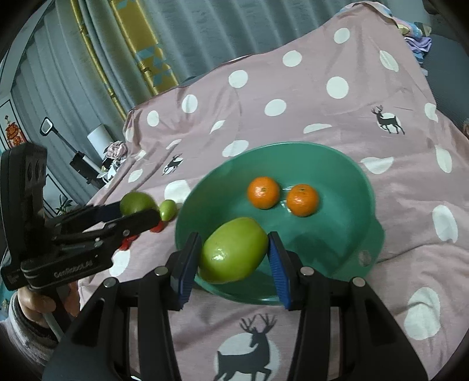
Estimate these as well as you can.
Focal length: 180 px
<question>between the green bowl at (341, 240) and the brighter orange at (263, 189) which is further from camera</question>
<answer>The brighter orange</answer>
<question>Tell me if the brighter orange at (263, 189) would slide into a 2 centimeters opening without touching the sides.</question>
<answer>No</answer>
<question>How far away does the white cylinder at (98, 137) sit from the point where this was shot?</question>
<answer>Approx. 100.7 centimeters</answer>
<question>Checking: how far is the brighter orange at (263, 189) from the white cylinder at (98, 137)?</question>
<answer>Approx. 136.7 centimeters</answer>
